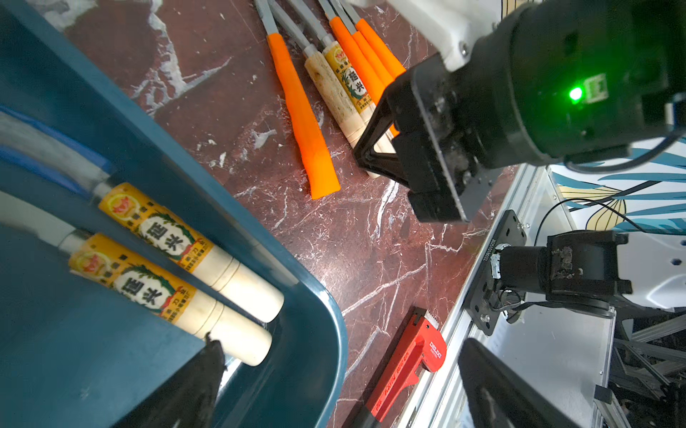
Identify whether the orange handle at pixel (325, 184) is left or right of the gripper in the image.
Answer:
Left
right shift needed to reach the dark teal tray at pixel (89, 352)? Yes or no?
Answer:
No
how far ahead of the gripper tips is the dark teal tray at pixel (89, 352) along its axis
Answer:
2.9 cm
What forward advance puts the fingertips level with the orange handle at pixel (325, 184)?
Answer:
15.5 cm
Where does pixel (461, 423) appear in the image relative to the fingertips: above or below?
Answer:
Below
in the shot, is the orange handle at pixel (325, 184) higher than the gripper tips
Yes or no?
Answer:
Yes
